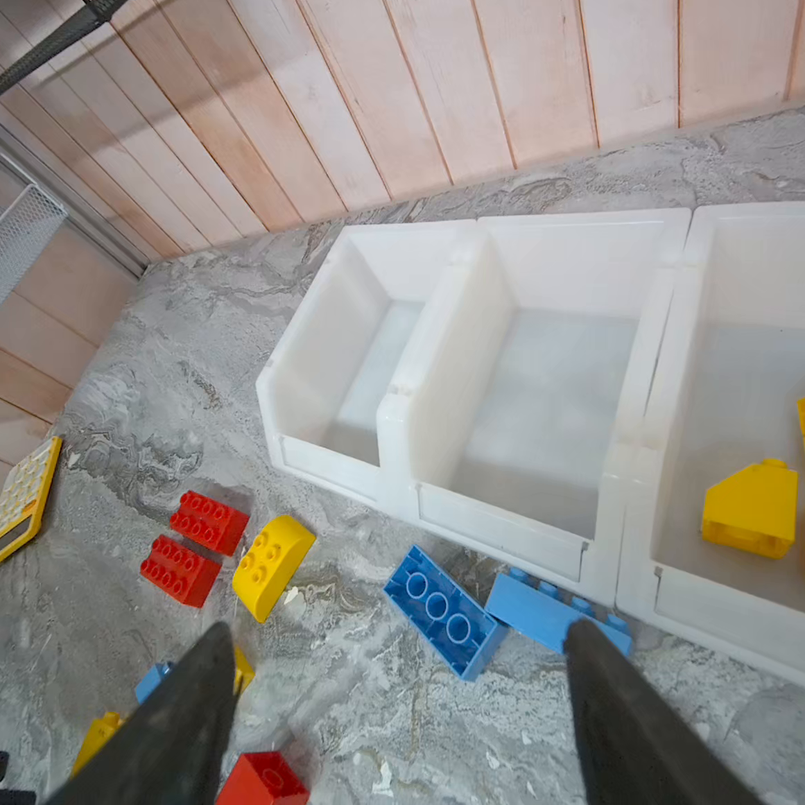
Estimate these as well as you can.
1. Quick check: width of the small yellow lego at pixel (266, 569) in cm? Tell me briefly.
3.6 cm wide.
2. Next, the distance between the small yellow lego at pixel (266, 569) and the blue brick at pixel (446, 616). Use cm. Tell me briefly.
Somewhere around 13.6 cm.
